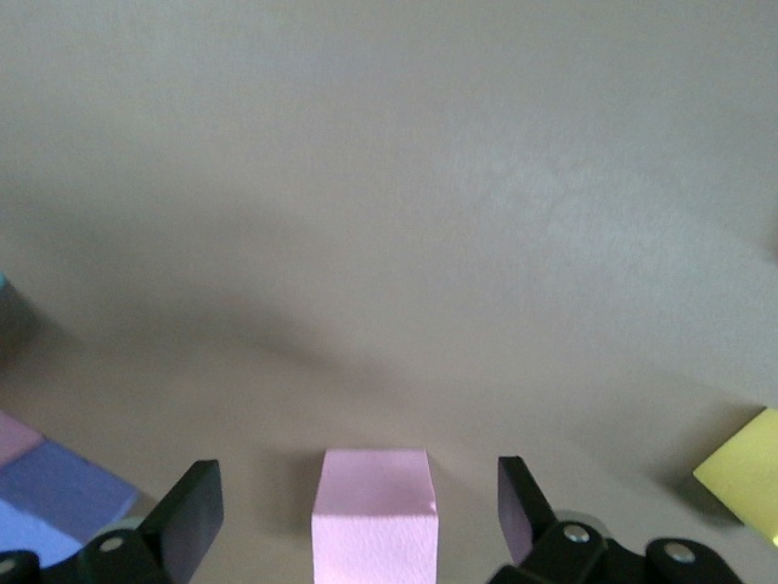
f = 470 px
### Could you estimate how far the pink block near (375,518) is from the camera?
8.6 inches

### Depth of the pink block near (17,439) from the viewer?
10.2 inches

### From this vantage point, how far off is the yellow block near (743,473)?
10.4 inches

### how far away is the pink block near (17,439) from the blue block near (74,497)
1.9 inches

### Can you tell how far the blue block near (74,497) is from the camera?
9.8 inches

